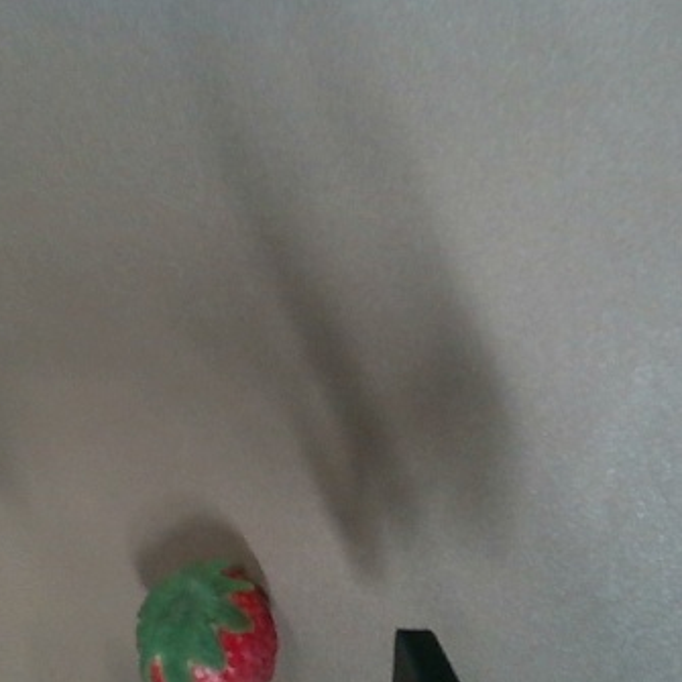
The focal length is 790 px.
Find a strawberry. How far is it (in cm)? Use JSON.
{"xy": [208, 636], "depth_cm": 16.9}
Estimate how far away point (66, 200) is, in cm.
18.0
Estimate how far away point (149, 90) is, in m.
0.17
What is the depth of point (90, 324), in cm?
18.4
